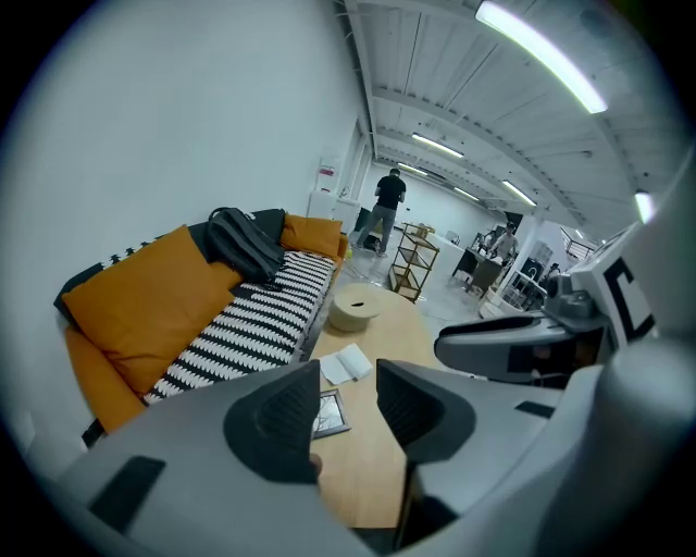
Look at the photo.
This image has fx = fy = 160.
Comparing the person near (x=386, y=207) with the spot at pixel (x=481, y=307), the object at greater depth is the person near (x=386, y=207).
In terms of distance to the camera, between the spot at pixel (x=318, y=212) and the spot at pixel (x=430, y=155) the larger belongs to the spot at pixel (x=430, y=155).
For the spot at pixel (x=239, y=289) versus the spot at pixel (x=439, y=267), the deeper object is the spot at pixel (x=439, y=267).
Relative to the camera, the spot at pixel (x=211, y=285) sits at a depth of 1.8 ft.
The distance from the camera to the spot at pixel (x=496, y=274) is 8.6 ft.
